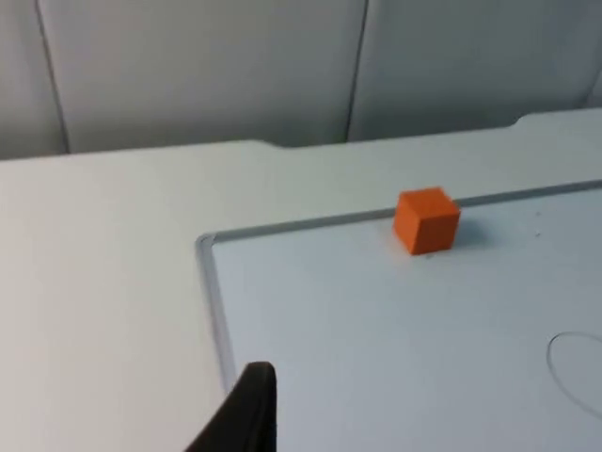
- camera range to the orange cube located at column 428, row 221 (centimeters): 59.6
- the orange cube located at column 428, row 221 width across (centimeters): 7.0
